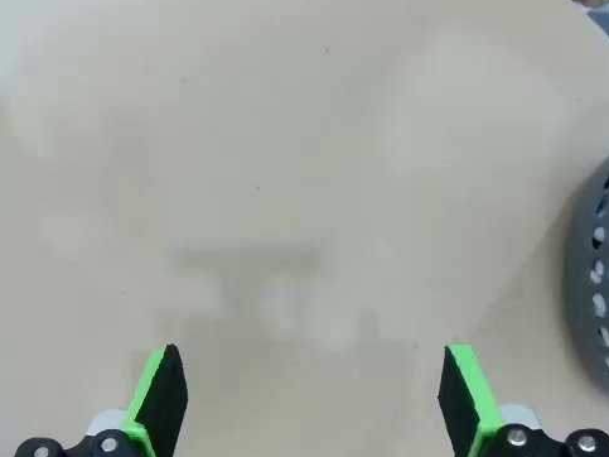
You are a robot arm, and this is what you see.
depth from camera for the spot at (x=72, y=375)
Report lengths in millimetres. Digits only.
222
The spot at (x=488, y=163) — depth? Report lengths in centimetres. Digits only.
27.2
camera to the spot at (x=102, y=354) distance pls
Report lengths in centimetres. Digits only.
22.6
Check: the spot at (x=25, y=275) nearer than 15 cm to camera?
no
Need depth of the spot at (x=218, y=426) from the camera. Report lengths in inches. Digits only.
9.0
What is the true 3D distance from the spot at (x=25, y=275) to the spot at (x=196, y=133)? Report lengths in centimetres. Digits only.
12.8
